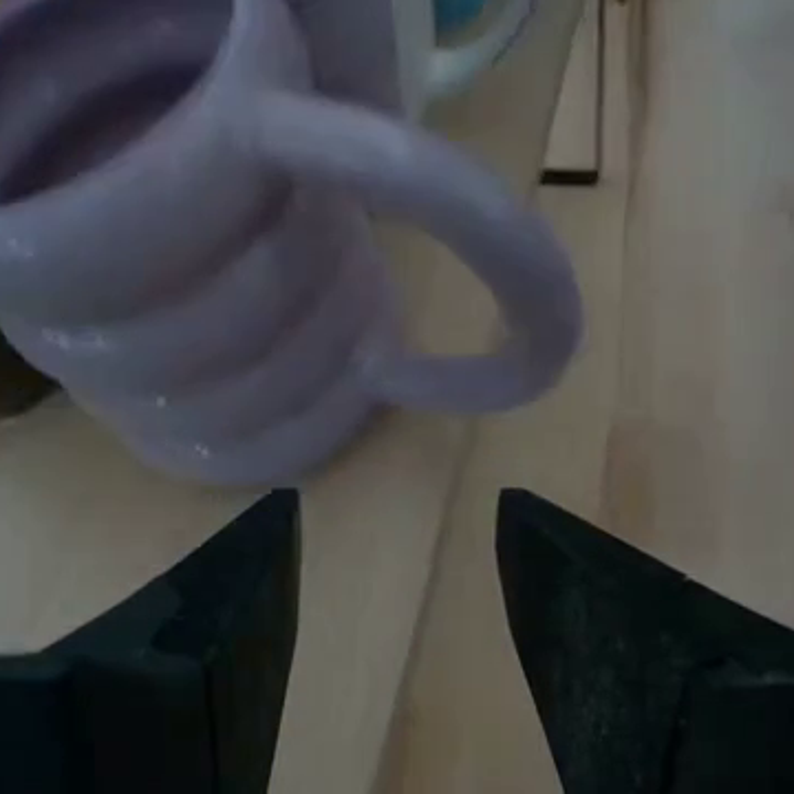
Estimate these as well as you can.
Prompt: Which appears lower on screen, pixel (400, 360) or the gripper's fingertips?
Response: In the frame, the gripper's fingertips appear lower than pixel (400, 360).

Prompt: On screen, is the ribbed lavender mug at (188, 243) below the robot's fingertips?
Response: No.

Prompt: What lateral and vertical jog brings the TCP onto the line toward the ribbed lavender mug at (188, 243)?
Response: Shift 3.5 cm to the left and 4.1 cm up.

